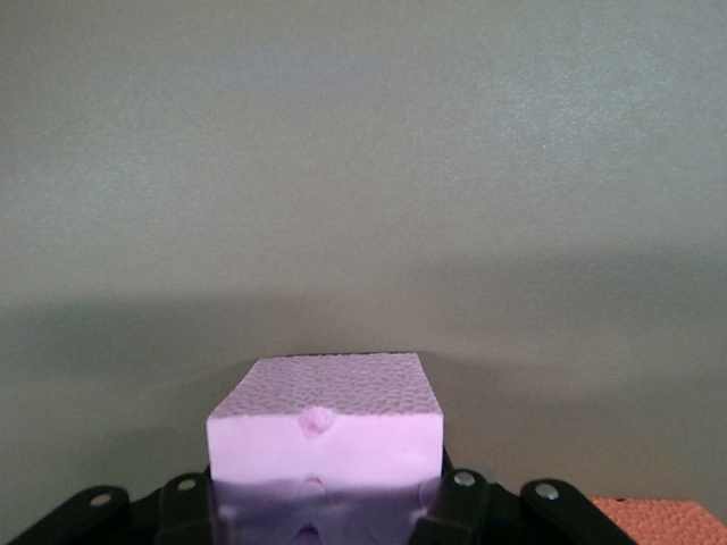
Is the pink block at <324, 437> at less than 40 mm from the camera?
Options: No | Yes
No
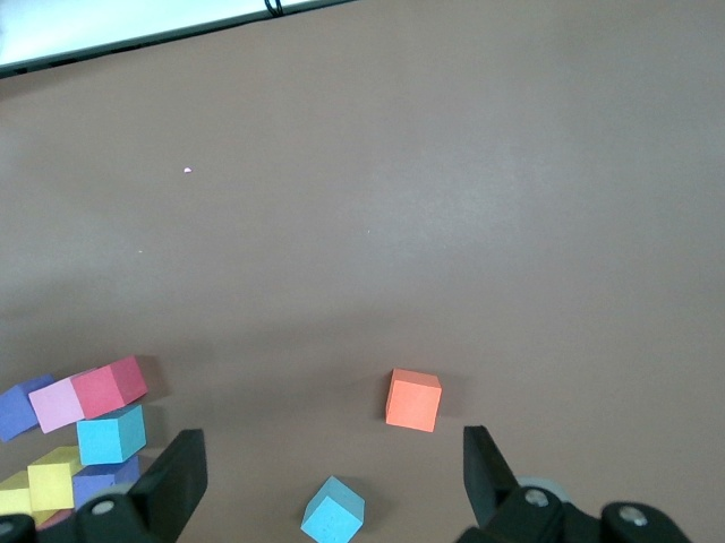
Is the spot at pixel <685, 449> at less than 300 mm from the camera?
Options: No | Yes
No
